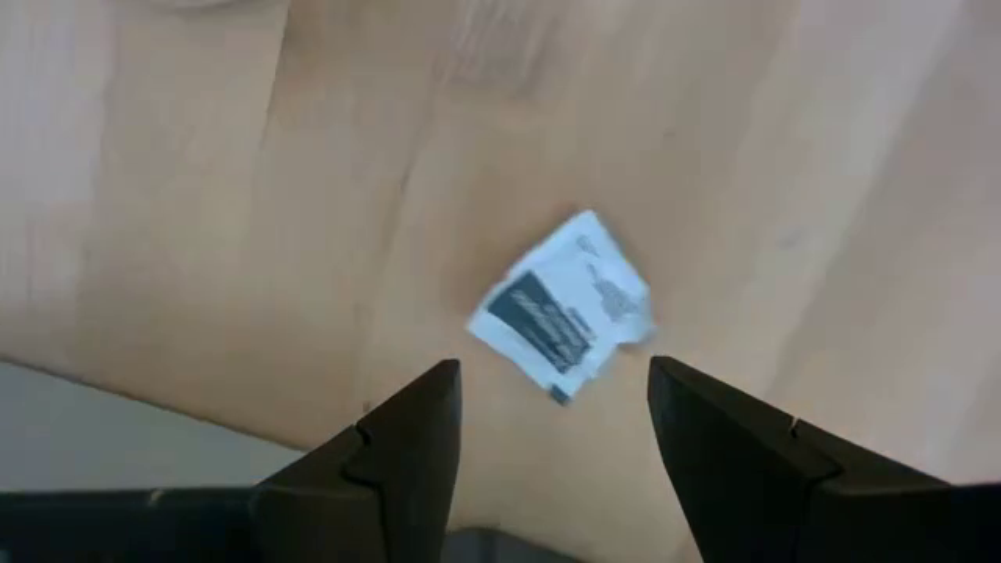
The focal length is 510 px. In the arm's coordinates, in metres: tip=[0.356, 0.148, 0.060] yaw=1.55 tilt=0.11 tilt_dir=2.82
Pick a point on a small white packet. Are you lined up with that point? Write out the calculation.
Small white packet: pixel (565, 310)
Going straight down, the gripper lands at: (531, 303)
Gap right in the image ≈ 0.011 m
Gap up in the image ≈ -0.003 m
Image right, in the arm's axes = (cos(yaw), sin(yaw)) = (cos(1.55), sin(1.55)) = (0.021, 1.000)
Image up, in the arm's axes = (-sin(yaw), cos(yaw)) = (-1.000, 0.021)
Move = gap right × image right + gap up × image up = 0.011 × (0.021, 1.000) + (-0.003) × (-1.000, 0.021) = (0.003, 0.011) m
New position = tip + move = (0.356, 0.148) + (0.003, 0.011) = (0.359, 0.159) m
Length of the move = √(0.003² + 0.011²) = 0.011 m
Lined up (within 0.02 m)? 0.011 < 0.02, so yes
